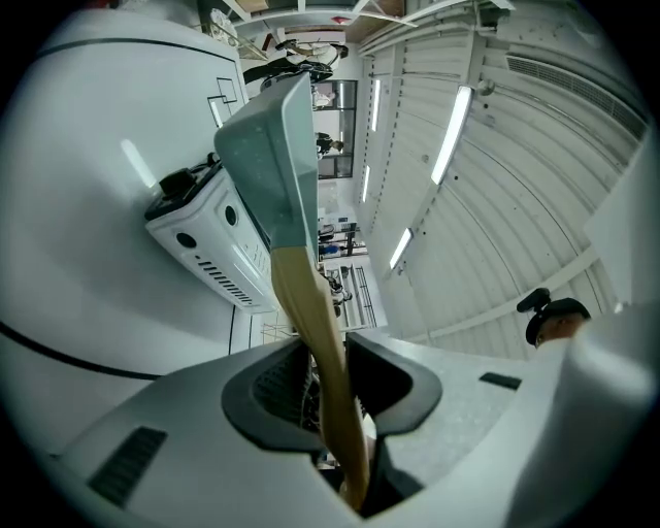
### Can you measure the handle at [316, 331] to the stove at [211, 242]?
Looks like 14 centimetres.

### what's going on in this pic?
A gripper holds a wooden-handled tool with a grayish-teal head over a white surface with a white stove-like appliance on it, in a room with a white ribbed ceiling and strip lights, with someone in a dark cap at the right.

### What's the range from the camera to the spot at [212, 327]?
Its depth is about 21 centimetres.

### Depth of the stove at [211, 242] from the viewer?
14 centimetres.

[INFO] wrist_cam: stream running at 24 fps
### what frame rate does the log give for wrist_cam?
The log gives 24 fps.

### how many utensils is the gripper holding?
The gripper is holding one utensil.

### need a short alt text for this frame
Fisheye view of a gripper holding a teal-headed utensil with a wooden handle near a white portable stove.

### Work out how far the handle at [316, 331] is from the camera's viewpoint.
Around 8 centimetres.

